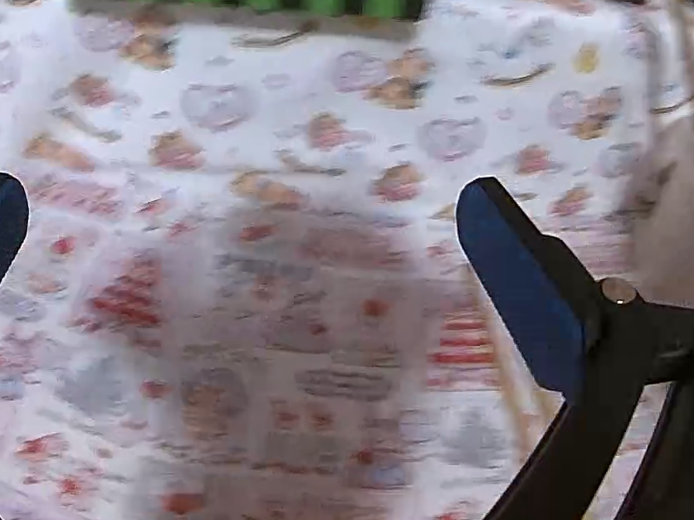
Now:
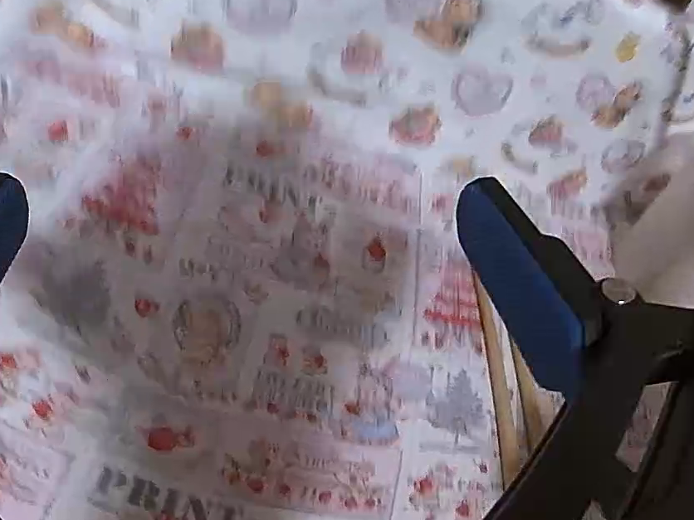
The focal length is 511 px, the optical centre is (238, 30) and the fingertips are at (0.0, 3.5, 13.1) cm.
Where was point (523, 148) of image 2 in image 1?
[512, 178]
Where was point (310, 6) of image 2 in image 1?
[265, 95]
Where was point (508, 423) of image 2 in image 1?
[527, 447]
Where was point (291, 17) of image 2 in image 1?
[251, 109]
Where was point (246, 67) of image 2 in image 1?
[222, 162]
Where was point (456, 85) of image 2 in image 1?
[425, 136]
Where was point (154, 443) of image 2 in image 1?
[173, 507]
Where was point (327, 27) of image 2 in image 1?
[286, 112]
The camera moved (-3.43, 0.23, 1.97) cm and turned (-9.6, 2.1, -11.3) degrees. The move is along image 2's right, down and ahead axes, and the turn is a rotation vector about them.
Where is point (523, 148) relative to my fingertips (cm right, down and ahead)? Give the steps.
In image 1: (512, 178)
Lens distortion: too large to triangulate
Depth by eye ≈ 27.5 cm
Right of the camera ≈ 17.7 cm
Down from the camera ≈ 7.3 cm
From the fingertips = (right, down, depth) - fingertips = (17.7, 7.3, 27.5) - (0.0, 3.5, 13.1) = (17.7, 3.8, 14.4) cm
Between the fingers? no
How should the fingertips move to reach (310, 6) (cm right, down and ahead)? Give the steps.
In image 1: (265, 95)
Lens distortion: small
With the camera's turn undone = (265, 95) rotated by (9.6, -2.1, 11.3) degrees = (241, 12)
Parallax in x = 241 - 310 = -69 px
Pixels from centre = 241 - 238 = 3 px
Depth = (focal length * move right - pixels from centre * move ahead) / parallax = (511 * (-3.43) - 3 * 1.97) / (-69) = (-1752.73 - 5.91) / (-69) = -1758.64 / (-69) = 25.5 cm
Right of the camera = (x - centre x) * depth / focal length = (310 - 238) * 25.5 / 511 = 3.6 cm
Down from the camera = (y - centre y) * depth / focal length = (6 - 30) * 25.5 / 511 = -1.2 cm
From the fingertips = (right, down, depth) - fingertips = (3.6, -1.2, 25.5) - (0.0, 3.5, 13.1) = (3.6, -4.7, 12.4) cm
Between the fingers? no
